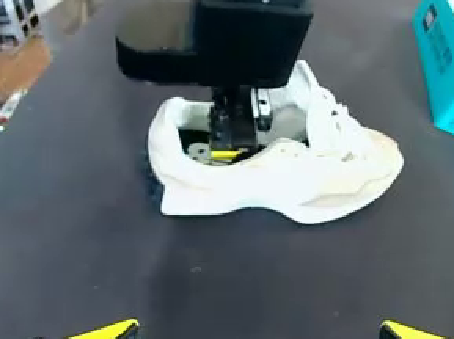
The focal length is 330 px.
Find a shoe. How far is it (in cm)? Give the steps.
Position in the image: (324, 165)
Edge pixels: (163, 186), (360, 127)
Size in pixels = √((360 - 163)² + (186 - 127)²) = 206 px
Actual size ≈ 21.1 cm
Distance from the camera = focal length · actual size / size in pixels = 330 · 21.1 / 206 = 33.8 cm
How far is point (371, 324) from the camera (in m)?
0.329
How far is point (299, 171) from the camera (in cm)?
30.1
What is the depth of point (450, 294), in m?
0.354
